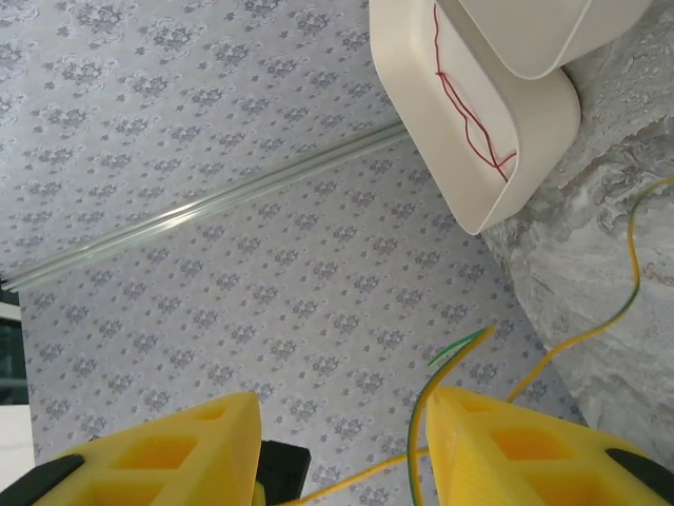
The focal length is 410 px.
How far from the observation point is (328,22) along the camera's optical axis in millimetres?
619

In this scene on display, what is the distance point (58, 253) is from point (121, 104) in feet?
1.437

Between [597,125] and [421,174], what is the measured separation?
1.667 feet

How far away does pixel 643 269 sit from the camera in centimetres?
38.5

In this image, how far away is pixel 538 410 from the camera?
2.284ft

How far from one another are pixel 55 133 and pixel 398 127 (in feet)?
2.071

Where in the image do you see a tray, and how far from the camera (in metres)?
[417,96], 0.662 metres

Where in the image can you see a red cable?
(462, 104)

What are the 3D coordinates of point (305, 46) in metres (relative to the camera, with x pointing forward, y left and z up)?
(0.644, 0.051, 0.325)

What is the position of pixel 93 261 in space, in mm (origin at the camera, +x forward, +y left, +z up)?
(890, 535, -18)

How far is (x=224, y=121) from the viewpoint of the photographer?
721 millimetres

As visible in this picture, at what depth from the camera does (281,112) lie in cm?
75.4

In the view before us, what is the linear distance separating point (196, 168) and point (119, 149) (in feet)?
0.478

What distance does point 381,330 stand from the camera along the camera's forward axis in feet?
2.533

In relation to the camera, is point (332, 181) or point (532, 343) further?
point (332, 181)

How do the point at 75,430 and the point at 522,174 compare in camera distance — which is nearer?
the point at 522,174

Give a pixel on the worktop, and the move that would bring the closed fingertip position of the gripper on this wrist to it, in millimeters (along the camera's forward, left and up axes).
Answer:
(599, 241), offset (338, -276, 48)

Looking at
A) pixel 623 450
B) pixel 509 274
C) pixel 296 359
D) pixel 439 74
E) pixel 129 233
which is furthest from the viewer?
pixel 129 233

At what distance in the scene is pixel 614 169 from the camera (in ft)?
1.223

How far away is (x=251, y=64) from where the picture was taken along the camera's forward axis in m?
0.636

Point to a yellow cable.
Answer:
(633, 254)
